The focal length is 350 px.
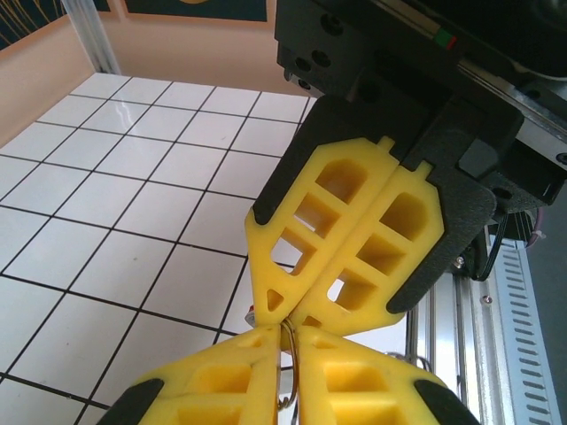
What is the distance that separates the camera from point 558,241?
44.9cm

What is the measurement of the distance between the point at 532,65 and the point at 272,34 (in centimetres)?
68.3

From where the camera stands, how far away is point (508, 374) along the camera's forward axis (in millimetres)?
346

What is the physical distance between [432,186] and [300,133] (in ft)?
0.121

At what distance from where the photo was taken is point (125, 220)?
494 mm

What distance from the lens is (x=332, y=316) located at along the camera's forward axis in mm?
98

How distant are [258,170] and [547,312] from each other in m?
0.415

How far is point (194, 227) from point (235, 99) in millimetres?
327

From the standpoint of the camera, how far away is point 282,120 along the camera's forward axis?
0.644 meters

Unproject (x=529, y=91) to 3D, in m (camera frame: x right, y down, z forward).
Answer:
(0.067, -0.033, 0.094)

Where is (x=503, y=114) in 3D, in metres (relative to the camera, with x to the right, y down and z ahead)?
(0.055, -0.025, 0.086)

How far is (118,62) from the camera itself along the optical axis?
0.829 meters

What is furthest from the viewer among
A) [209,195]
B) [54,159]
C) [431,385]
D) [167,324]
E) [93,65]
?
[93,65]

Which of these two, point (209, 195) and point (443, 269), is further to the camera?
point (209, 195)

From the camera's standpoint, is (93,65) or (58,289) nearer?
(58,289)

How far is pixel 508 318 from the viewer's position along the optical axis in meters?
0.384

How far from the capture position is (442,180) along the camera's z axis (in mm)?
89
